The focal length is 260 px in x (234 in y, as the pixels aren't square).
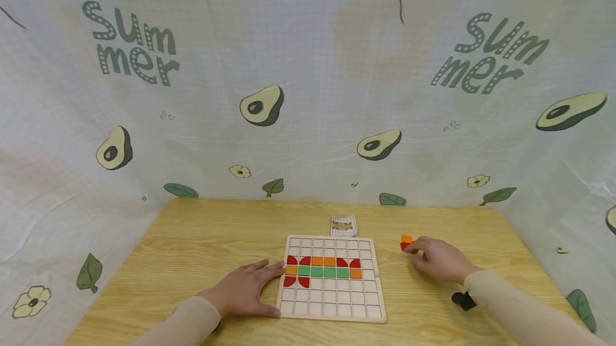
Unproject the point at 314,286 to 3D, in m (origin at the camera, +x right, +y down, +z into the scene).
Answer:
(0.015, 0.278, 0.555)

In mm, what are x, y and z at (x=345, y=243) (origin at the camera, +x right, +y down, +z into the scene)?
(96, 200, 656)

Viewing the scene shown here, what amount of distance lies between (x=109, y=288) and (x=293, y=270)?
40.6 centimetres

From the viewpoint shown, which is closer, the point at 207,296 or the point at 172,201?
the point at 207,296

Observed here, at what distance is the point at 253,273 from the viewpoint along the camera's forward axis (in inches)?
20.67

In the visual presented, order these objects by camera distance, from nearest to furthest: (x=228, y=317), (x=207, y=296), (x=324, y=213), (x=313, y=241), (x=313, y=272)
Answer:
(x=207, y=296)
(x=228, y=317)
(x=313, y=272)
(x=313, y=241)
(x=324, y=213)

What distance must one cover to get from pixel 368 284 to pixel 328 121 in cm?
40.6

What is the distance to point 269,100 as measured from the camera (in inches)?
20.67

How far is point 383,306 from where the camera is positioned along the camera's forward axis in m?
0.518

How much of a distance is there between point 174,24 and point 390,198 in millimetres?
660

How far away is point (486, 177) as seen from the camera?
0.664m

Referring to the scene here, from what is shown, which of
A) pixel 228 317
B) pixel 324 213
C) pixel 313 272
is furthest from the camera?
pixel 324 213

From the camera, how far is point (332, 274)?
1.896ft

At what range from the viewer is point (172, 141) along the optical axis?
0.626 m

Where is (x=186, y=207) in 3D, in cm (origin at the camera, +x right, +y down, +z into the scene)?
(-37.0, 11.7, 78.1)

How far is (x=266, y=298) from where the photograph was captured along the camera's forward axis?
53.3 cm

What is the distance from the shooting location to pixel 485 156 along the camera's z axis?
616mm

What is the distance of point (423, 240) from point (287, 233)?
332mm

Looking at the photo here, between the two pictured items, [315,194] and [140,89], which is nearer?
[140,89]

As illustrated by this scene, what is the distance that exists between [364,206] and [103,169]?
0.656 meters

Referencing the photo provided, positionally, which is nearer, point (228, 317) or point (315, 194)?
point (228, 317)

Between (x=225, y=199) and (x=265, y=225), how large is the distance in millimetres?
179

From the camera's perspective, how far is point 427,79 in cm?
48.2
